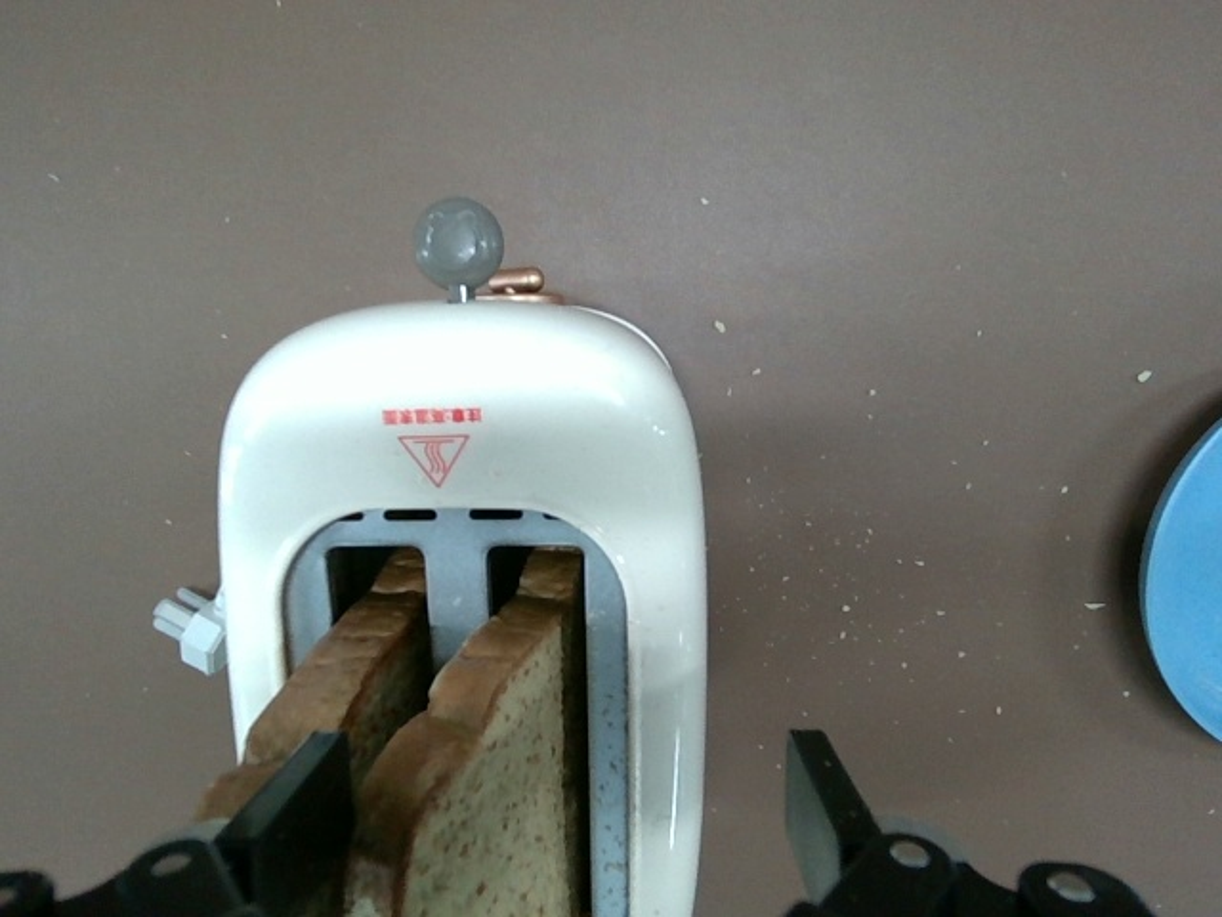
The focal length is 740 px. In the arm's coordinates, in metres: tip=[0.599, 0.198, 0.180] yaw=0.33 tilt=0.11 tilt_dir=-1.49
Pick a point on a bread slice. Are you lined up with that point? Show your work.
Bread slice: at (468, 830)
Going straight down, the gripper lands at: (581, 677)
Offset right in the image ≈ -0.020 m
Offset up in the image ≈ -0.010 m
Image right, in the arm's axes = (cos(yaw), sin(yaw)) = (cos(0.33), sin(0.33)) = (0.946, 0.324)
Image up, in the arm's axes = (-sin(yaw), cos(yaw)) = (-0.324, 0.946)
Move = offset right × image right + offset up × image up = -0.020 × (0.946, 0.324) + (-0.010) × (-0.324, 0.946) = (-0.016, -0.016) m
Goal = tip + move = (0.599, 0.198) + (-0.016, -0.016) = (0.583, 0.182) m
Length of the move = √((-0.016)² + (-0.016)²) = 0.023 m
Lined up (within 0.02 m)? 0.023 ≥ 0.02, so no
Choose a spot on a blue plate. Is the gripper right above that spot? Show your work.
Blue plate: at (1180, 562)
Going straight down, the gripper lands at: (581, 677)
Offset right in the image ≈ 0.266 m
Offset up in the image ≈ -0.021 m, ignoring height (the point only appears above the landing spot because of the viewpoint)
Image right, in the arm's axes = (cos(yaw), sin(yaw)) = (cos(0.33), sin(0.33)) = (0.946, 0.324)
Image up, in the arm's axes = (-sin(yaw), cos(yaw)) = (-0.324, 0.946)
Move = offset right × image right + offset up × image up = 0.266 × (0.946, 0.324) + (-0.021) × (-0.324, 0.946) = (0.258, 0.066) m
Goal = tip + move = (0.599, 0.198) + (0.258, 0.066) = (0.857, 0.264) m
Length of the move = √(0.258² + 0.066²) = 0.266 m
Lined up (within 0.02 m)? 0.266 ≥ 0.02, so no
